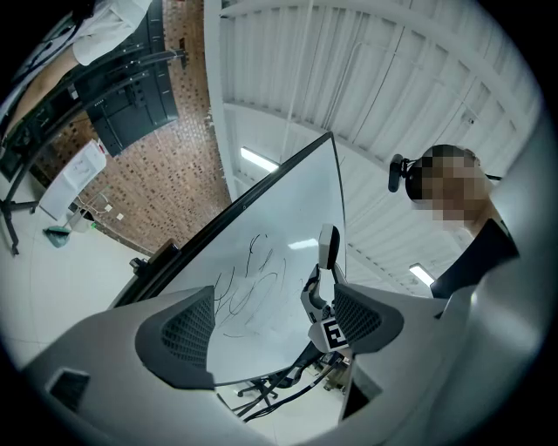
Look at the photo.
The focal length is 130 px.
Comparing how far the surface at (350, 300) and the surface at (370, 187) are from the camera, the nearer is the surface at (350, 300).
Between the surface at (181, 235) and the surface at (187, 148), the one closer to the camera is the surface at (187, 148).
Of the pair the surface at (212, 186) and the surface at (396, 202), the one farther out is the surface at (212, 186).
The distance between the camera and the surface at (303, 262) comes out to 41 cm.
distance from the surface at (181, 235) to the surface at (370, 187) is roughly 364 cm
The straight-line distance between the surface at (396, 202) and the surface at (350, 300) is 207 cm.
